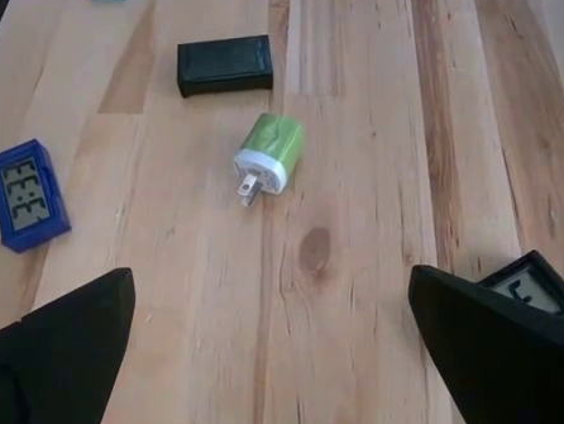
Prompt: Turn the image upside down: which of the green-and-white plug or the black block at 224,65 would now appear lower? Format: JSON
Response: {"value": "the black block"}

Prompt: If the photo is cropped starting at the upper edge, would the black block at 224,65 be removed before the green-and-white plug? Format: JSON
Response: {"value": "yes"}

